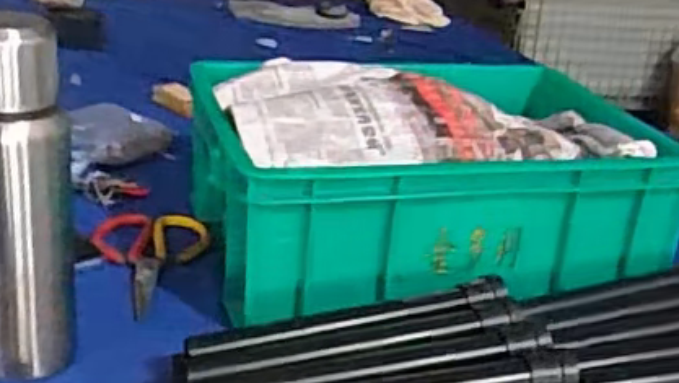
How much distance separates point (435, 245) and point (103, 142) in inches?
16.24

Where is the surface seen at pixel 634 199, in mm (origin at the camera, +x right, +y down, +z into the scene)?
(246, 7, 746)

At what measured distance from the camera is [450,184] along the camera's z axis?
2.291 feet

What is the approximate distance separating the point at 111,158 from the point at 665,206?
559 mm

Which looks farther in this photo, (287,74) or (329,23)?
(329,23)

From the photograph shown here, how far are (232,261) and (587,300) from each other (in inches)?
11.18

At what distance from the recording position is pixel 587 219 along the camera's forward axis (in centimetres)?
74.4

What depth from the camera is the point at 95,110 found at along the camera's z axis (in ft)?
3.367

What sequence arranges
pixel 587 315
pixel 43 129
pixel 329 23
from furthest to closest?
pixel 329 23 → pixel 587 315 → pixel 43 129

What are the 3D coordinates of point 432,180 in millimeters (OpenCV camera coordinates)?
(71, -9, 692)

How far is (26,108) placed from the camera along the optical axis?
1.919 ft

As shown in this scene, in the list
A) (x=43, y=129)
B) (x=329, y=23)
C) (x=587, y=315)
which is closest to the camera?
(x=43, y=129)

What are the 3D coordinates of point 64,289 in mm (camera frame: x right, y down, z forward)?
(-193, 69, 656)

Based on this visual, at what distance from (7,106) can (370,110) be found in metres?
0.304

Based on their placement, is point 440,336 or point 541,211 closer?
point 440,336

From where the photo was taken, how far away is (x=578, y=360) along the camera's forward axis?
640 millimetres

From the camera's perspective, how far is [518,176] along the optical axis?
713 mm

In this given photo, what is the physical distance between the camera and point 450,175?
69.4cm

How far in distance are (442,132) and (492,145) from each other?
0.146 ft

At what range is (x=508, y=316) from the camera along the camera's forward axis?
26.28 inches

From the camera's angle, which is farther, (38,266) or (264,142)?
(264,142)

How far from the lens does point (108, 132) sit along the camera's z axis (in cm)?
98.3

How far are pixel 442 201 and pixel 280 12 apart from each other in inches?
43.03
